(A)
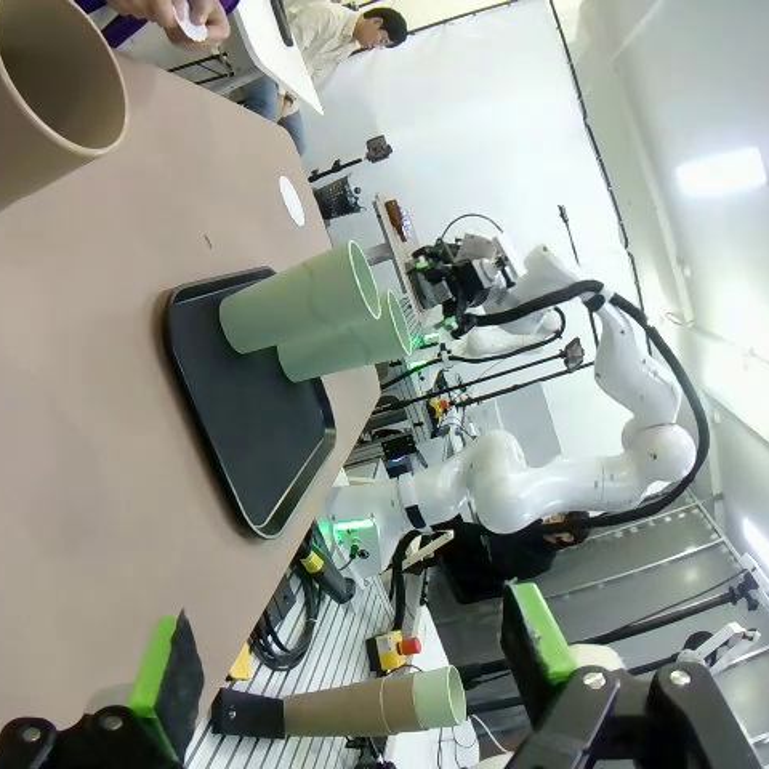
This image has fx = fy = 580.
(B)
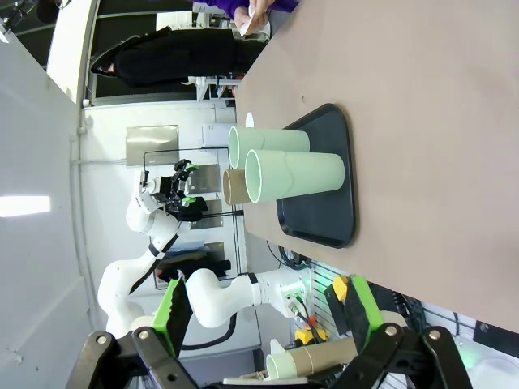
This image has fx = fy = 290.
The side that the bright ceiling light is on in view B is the left.
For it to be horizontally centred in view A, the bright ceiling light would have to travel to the left.
